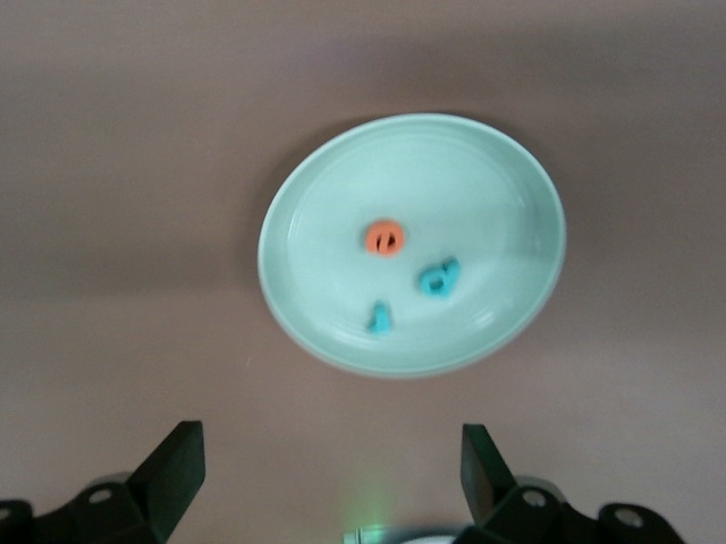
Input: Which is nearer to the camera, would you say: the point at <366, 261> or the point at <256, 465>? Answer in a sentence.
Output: Between the point at <366, 261> and the point at <256, 465>, the lens is nearest to the point at <366, 261>.
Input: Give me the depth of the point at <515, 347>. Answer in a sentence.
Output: In this image, the depth of the point at <515, 347> is roughly 36.9 cm.
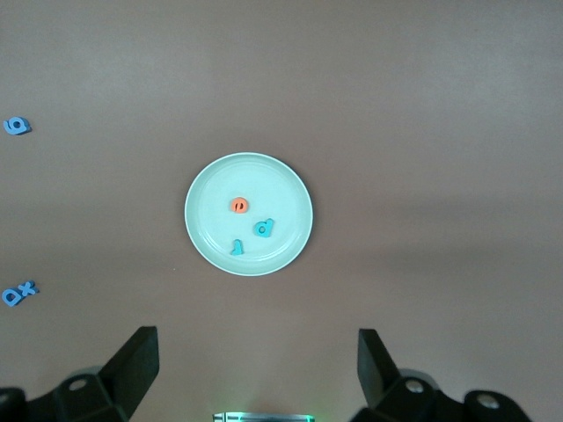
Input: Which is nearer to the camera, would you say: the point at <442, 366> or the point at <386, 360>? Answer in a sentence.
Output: Between the point at <442, 366> and the point at <386, 360>, the lens is nearest to the point at <386, 360>.
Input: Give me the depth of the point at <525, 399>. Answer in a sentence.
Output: In this image, the depth of the point at <525, 399> is roughly 61.7 cm.
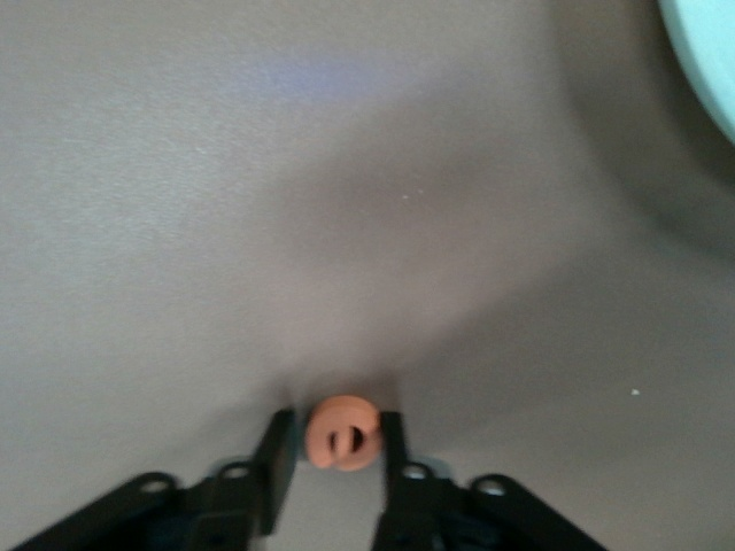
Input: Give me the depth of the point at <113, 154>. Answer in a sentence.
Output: In this image, the depth of the point at <113, 154> is roughly 13.6 cm.
